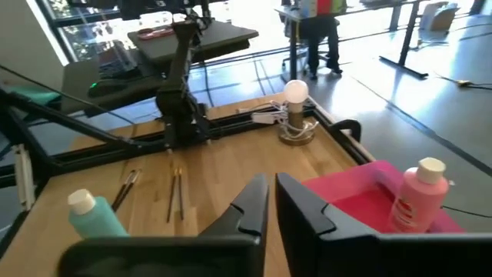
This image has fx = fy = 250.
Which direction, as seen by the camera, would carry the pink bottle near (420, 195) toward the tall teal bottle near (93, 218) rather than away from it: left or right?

left

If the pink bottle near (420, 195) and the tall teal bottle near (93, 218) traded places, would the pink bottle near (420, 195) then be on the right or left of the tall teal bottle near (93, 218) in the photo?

left

